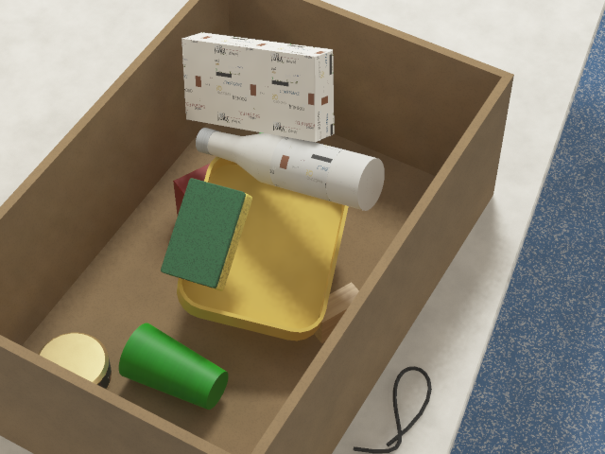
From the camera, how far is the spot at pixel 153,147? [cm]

170 centimetres.

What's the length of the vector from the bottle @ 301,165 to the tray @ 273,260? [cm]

14 centimetres.

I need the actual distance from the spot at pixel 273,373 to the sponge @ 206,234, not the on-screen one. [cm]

19 centimetres.

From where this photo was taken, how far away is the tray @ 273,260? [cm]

158 centimetres.

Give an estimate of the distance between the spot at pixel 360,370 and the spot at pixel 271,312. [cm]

14 centimetres.

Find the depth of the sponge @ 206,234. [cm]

150 centimetres.

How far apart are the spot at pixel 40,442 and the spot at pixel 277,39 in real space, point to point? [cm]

60 centimetres.

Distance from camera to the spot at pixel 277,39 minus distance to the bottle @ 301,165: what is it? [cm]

23 centimetres.

